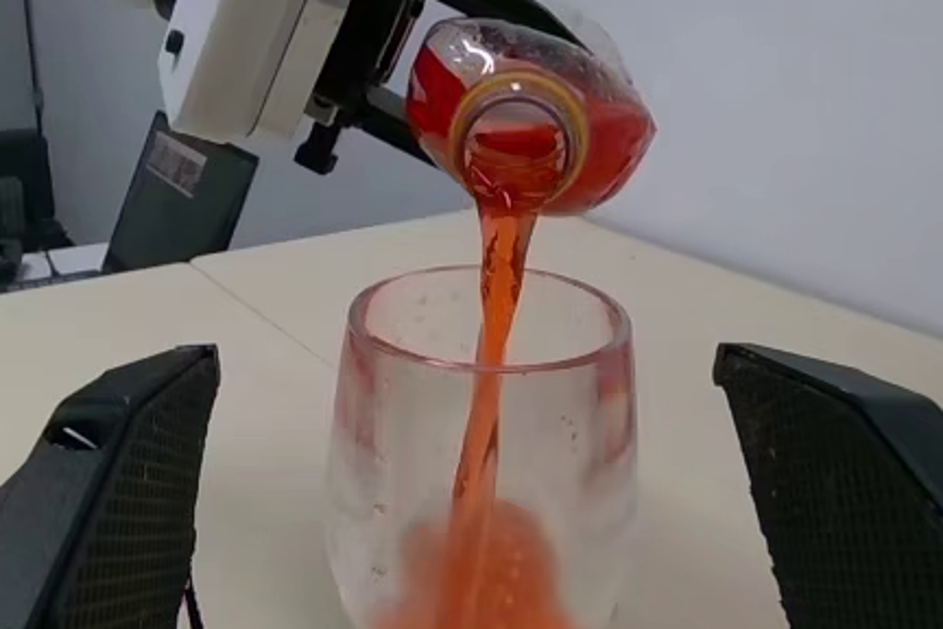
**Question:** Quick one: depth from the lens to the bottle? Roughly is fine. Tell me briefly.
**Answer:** 0.19 m or so.

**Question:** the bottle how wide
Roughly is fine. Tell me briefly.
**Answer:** About 0.06 m across.

